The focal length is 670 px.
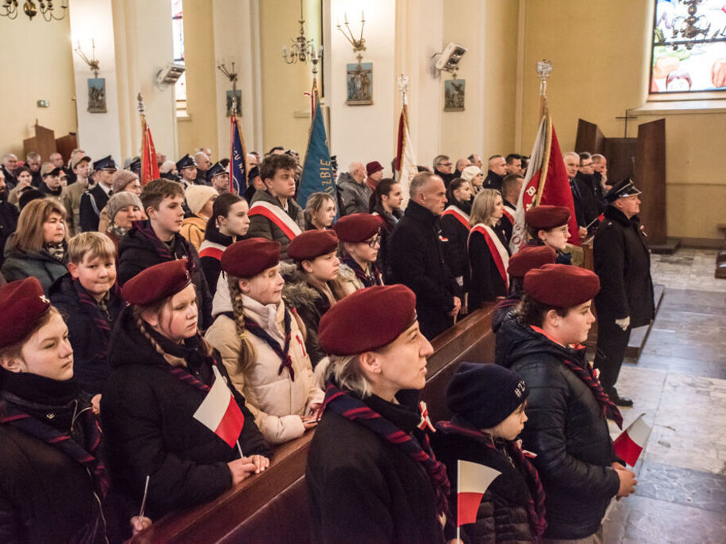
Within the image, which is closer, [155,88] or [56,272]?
[56,272]

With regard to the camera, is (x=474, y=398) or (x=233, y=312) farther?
(x=233, y=312)

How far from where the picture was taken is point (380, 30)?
1178 cm

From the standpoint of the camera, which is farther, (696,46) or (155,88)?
(696,46)

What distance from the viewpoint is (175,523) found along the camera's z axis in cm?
196

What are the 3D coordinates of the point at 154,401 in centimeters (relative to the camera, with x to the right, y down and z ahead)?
(-68, 42, 216)

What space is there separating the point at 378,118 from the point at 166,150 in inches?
155

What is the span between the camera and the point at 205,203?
5737mm

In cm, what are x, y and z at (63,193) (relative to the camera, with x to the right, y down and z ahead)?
(-386, -102, 859)

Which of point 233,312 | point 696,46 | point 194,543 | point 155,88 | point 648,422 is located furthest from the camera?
point 696,46

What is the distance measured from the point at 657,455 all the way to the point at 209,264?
337 cm

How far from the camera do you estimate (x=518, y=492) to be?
2.19 meters

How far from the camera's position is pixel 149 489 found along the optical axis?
82.2 inches

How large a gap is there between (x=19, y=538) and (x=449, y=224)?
4.59 metres

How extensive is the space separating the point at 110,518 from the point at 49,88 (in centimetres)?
1651

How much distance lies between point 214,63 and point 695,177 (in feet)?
38.1

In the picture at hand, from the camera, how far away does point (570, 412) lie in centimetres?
251

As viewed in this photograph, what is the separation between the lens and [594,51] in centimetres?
1505

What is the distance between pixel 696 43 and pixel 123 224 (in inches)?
543

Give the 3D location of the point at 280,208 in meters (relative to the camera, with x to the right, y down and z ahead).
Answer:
(-0.63, -0.49, 5.10)

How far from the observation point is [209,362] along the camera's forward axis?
2.40 metres

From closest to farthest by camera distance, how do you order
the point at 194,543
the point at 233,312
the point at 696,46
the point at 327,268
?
the point at 194,543 → the point at 233,312 → the point at 327,268 → the point at 696,46

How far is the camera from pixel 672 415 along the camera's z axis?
5.38 metres
